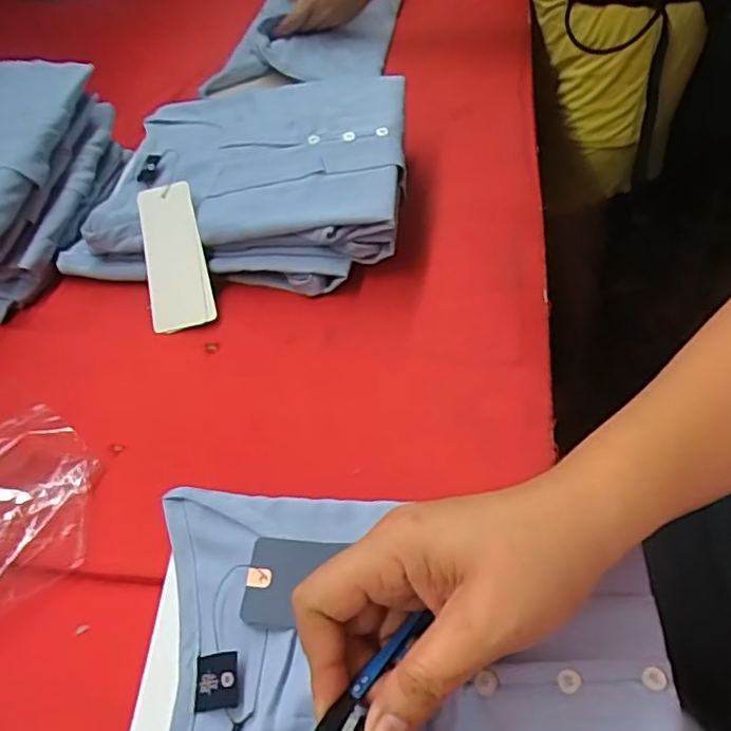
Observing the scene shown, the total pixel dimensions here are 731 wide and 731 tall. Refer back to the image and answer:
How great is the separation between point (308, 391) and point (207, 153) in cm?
24.9

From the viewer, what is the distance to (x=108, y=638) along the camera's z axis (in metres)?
0.369

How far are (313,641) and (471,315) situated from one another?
1.083 feet

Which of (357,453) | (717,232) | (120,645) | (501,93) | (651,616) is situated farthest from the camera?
(717,232)

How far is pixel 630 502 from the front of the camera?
0.280 m

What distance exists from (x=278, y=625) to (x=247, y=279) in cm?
29.7

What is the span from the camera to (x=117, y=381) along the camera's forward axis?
48.6 cm

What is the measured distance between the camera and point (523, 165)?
649mm

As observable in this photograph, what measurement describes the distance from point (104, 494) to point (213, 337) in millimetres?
145

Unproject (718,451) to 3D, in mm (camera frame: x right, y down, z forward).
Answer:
(162, 39, 303)

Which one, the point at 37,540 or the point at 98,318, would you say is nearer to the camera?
the point at 37,540

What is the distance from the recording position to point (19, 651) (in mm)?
357

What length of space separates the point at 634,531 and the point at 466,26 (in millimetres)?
841

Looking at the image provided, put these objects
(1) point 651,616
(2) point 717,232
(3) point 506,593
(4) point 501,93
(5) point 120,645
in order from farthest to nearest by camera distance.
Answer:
(2) point 717,232 > (4) point 501,93 > (5) point 120,645 > (1) point 651,616 > (3) point 506,593

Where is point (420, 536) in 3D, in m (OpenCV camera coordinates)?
(0.023, 0.070, 0.271)

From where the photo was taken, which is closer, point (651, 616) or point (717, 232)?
point (651, 616)

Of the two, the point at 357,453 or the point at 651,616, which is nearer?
the point at 651,616

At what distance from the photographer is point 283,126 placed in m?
0.587

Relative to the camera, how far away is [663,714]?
0.294 m

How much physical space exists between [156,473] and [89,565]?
74mm

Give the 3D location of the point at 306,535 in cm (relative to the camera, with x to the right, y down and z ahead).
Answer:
(-3.2, 9.3, 36.4)

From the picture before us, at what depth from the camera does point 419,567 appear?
269 mm

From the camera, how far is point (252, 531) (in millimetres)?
366
